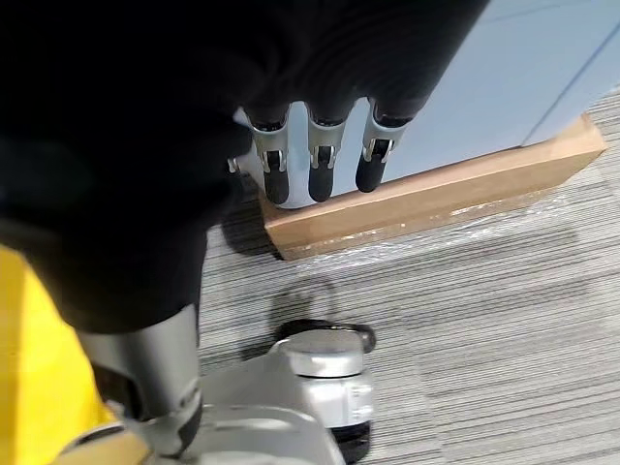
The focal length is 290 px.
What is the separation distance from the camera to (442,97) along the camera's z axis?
23.9 centimetres

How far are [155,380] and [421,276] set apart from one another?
21.65 inches

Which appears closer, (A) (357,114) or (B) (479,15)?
(B) (479,15)

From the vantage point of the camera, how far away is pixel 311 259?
58.1 centimetres

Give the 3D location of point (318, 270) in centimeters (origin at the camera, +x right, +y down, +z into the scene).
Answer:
(3.2, 5.2, 57.5)

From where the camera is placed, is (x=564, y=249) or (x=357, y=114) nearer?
(x=357, y=114)

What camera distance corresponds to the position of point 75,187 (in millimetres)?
48

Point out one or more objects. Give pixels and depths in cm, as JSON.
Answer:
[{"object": "cardboard box", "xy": [437, 199], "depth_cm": 42.3}]

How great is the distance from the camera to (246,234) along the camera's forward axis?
61.2cm

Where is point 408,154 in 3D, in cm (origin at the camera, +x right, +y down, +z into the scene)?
(11.3, -9.5, 31.2)

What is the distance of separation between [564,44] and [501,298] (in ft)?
1.440

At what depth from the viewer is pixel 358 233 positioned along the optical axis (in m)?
0.513

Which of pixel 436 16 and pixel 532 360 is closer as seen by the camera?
pixel 436 16

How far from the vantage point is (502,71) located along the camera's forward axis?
0.751ft

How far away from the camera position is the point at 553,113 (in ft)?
0.995

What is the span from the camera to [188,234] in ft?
0.202

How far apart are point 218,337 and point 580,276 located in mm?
675

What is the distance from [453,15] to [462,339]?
57.8cm
